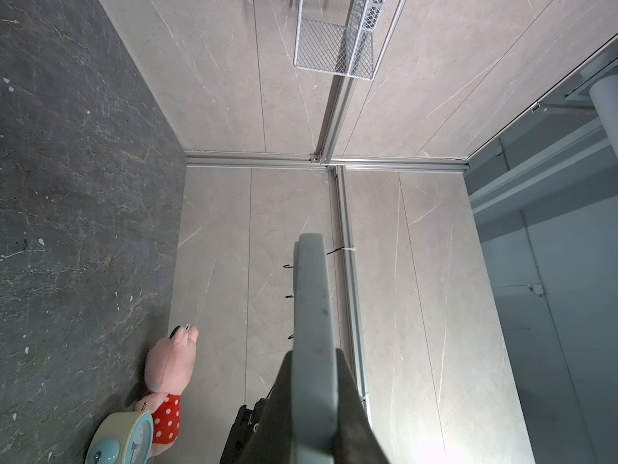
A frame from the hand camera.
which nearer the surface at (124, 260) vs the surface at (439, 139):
The surface at (124, 260).
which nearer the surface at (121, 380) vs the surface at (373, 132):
The surface at (121, 380).
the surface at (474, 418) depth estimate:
71.0 centimeters.
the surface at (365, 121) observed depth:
69.4 centimeters.
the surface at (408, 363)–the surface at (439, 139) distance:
62.7 centimeters.
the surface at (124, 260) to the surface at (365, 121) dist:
62.2 centimeters.
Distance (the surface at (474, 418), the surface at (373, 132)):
78.6 centimeters.
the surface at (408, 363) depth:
73.0 centimeters.
